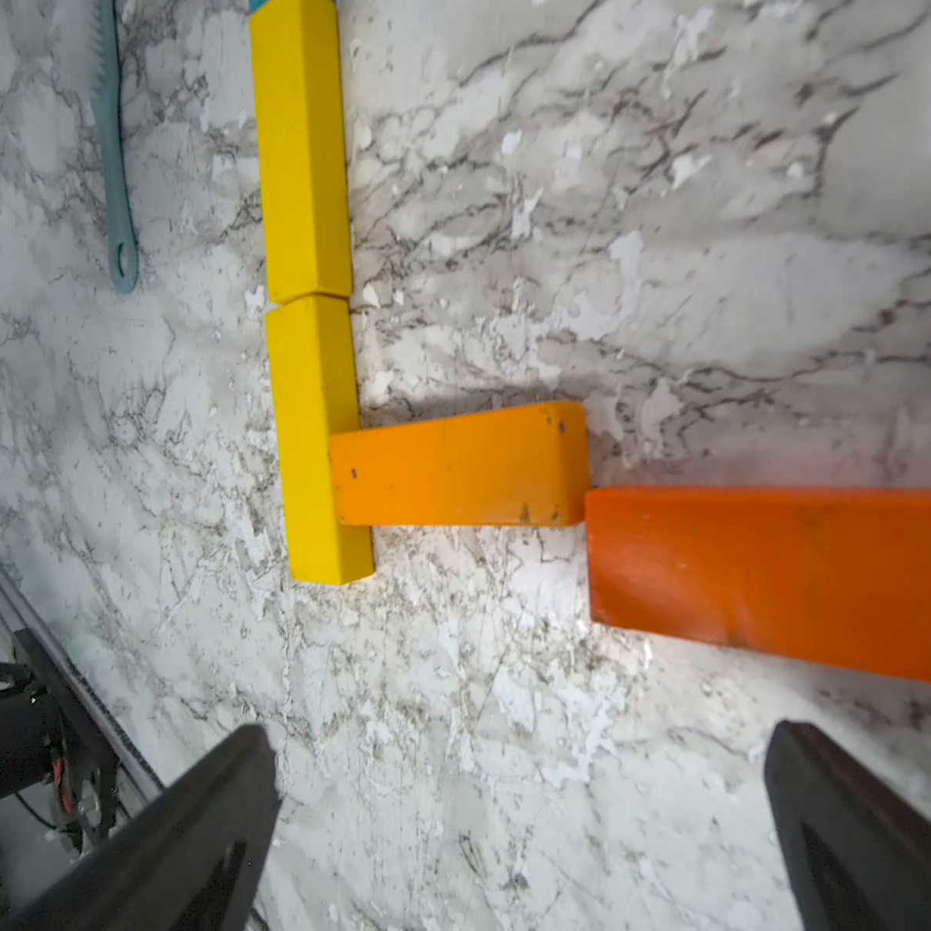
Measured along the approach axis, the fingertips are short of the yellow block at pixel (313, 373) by 10.5cm.
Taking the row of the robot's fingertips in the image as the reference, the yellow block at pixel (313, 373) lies above it.
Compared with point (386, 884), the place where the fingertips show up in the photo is higher.
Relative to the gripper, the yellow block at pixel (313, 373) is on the left.
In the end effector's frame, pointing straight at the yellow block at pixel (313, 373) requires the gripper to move up.
